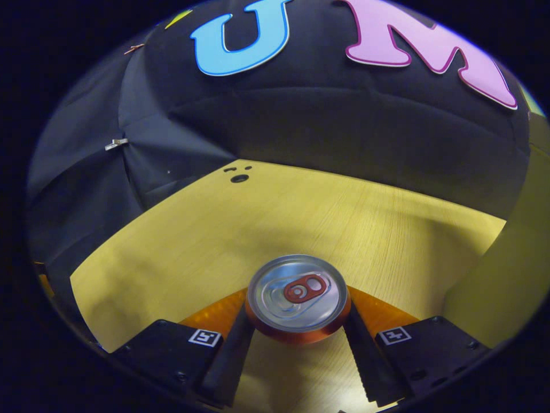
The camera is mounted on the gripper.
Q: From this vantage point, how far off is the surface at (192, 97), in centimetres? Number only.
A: 47
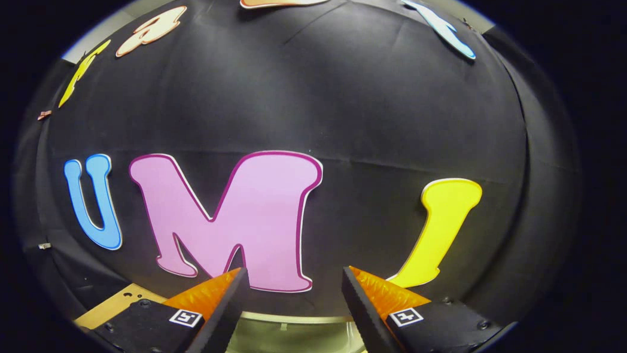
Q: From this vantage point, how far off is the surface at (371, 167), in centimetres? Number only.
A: 26
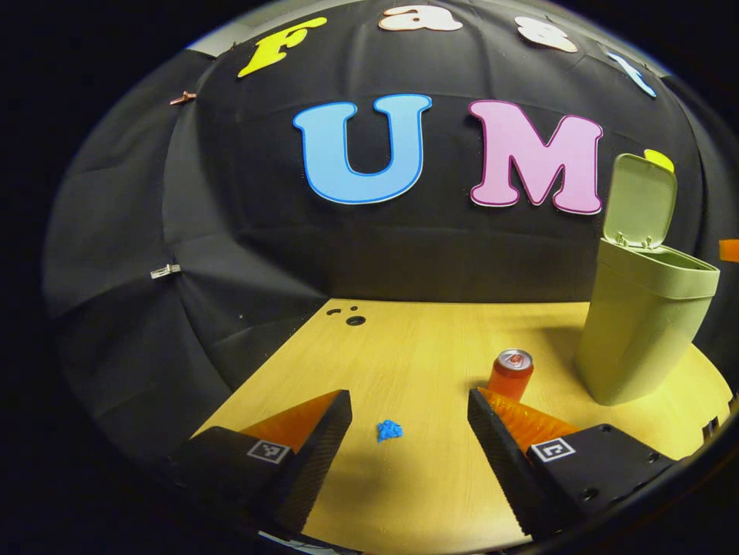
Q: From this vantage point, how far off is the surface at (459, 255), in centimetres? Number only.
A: 59
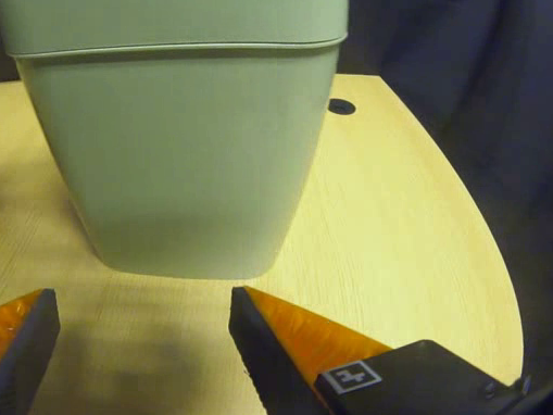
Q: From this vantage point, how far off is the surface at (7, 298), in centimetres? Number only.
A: 27
